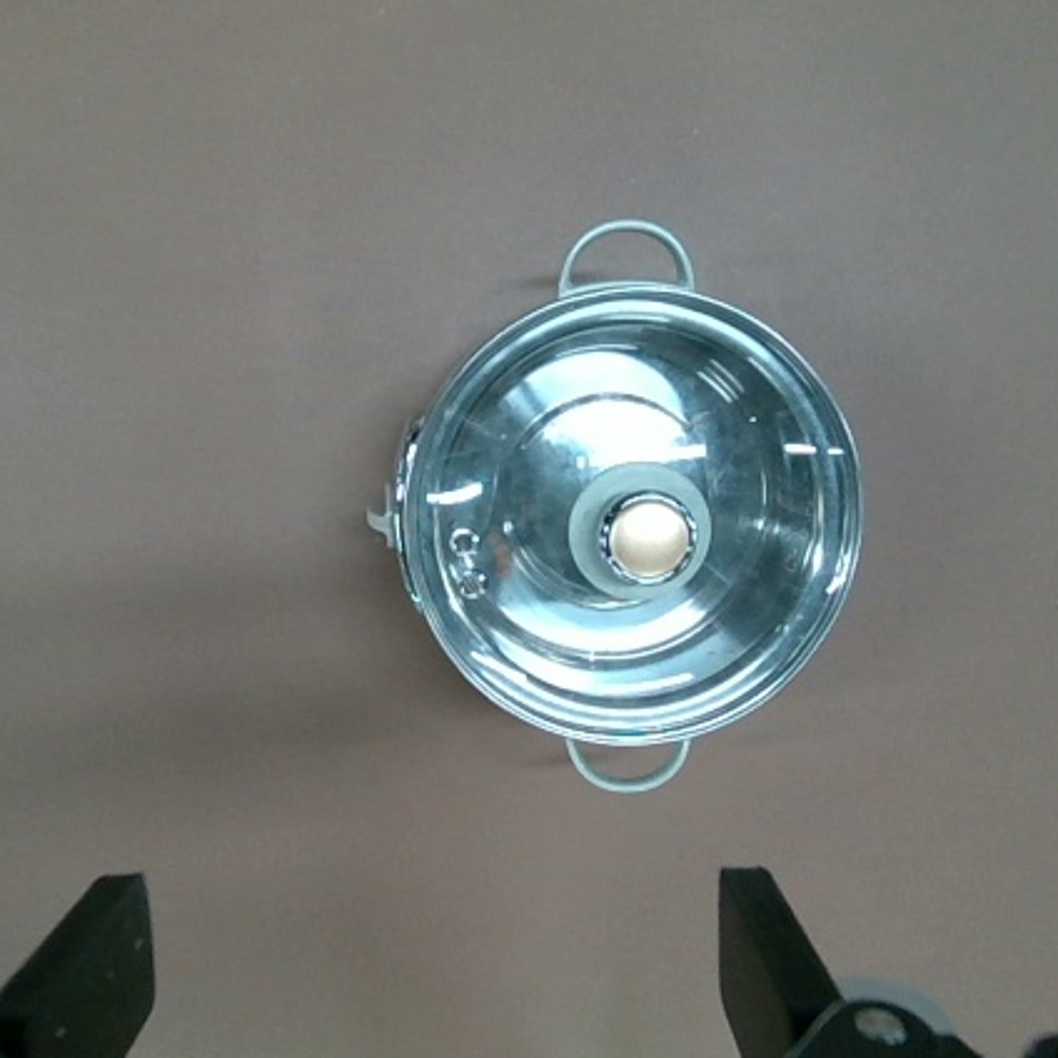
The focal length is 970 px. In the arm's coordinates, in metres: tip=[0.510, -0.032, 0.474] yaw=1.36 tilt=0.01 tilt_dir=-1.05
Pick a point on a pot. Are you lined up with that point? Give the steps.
Pot: pixel (620, 517)
Going straight down, the gripper lands at: (481, 547)
Offset right in the image ≈ 0.069 m
Offset up in the image ≈ 0.029 m
Image right, in the arm's axes = (cos(yaw), sin(yaw)) = (cos(1.36), sin(1.36)) = (0.209, 0.978)
Image up, in the arm's axes = (-sin(yaw), cos(yaw)) = (-0.978, 0.209)
Move = offset right · image right + offset up · image up = 0.069 · (0.209, 0.978) + 0.029 · (-0.978, 0.209) = (-0.014, 0.074) m
Target = tip + move = (0.510, -0.032) + (-0.014, 0.074) = (0.496, 0.042) m
Distance to move = √((-0.014)² + 0.074²) = 0.075 m
Lined up (within 0.02 m)? 0.075 ≥ 0.02, so no
